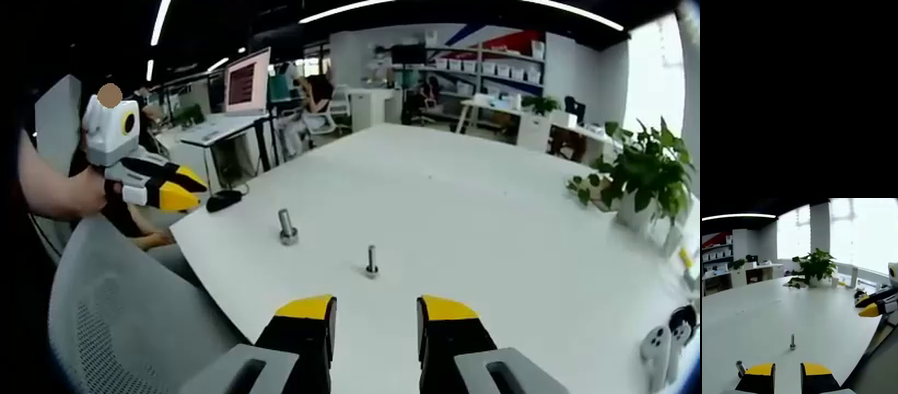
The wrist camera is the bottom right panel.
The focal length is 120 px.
Query: For this image, is the camera closer to the stud at pixel [792, 341] or not, when compared with point [705, 300]? Answer yes or no.
Result: yes
Query: How far back from the lens is point [731, 244], in centimeters?
Result: about 408.6 cm
Query: Depth check: which is nearer the camera, point [752, 324] or point [811, 361]?
Result: point [811, 361]
Query: Camera-to-point [712, 233] range, in centimeters?
Result: about 353.6 cm
Query: Tell me the distance from the viewpoint to point [847, 252]. In centimeters, please.
Result: about 230.1 cm
Query: Compute the depth of point [833, 308] in camera coordinates. In centimeters, please.
Result: about 66.8 cm
Query: Give the 3D distance separating the stud at pixel [792, 341] and point [752, 324]. In centimeters, please.
Result: about 23.2 cm
